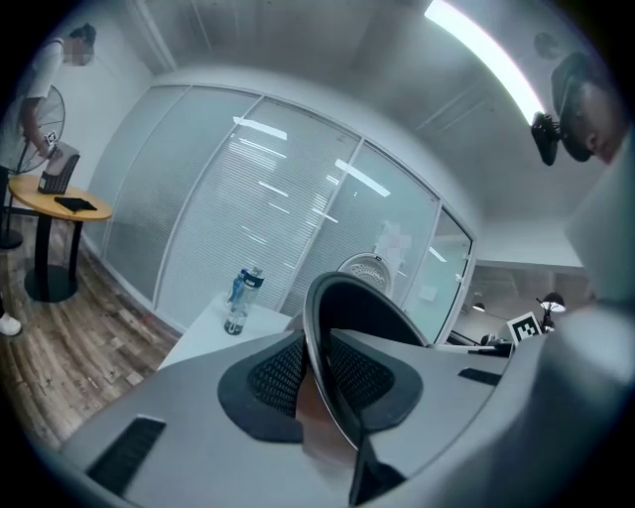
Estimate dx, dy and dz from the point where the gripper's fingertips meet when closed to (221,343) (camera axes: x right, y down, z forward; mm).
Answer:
(-318, 235, 292)

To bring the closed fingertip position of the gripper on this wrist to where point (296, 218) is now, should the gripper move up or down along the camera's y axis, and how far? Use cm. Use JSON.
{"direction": "up", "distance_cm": 34.5}

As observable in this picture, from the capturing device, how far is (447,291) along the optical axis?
1.563 metres

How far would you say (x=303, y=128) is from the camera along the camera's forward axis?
113.8cm

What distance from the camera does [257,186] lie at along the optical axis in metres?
1.100

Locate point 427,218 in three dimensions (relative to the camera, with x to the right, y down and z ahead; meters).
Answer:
(1.181, -0.395, 1.373)

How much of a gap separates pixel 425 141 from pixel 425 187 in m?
0.665

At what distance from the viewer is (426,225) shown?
4.505ft

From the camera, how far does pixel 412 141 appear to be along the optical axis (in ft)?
4.320

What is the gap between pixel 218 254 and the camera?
1.072m

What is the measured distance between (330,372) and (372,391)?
4.2cm

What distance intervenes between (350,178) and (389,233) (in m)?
0.611

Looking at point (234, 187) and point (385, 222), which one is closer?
point (234, 187)

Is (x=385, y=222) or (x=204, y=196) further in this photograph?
(x=385, y=222)

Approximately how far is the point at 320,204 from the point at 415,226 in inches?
38.73

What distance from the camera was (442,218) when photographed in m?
1.486

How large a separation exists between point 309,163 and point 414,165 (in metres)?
1.159

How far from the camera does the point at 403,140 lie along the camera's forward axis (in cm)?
130.0

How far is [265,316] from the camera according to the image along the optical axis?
73.7cm

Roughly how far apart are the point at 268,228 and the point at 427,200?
5.400ft

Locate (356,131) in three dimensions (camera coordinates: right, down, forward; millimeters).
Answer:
(392, -1222, 1202)

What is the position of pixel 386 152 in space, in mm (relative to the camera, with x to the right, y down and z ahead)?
(694, -1032, 1245)

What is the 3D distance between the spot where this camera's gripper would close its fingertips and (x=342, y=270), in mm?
377

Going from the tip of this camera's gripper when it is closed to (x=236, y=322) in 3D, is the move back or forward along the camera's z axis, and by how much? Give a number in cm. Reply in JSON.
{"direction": "forward", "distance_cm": 37.3}
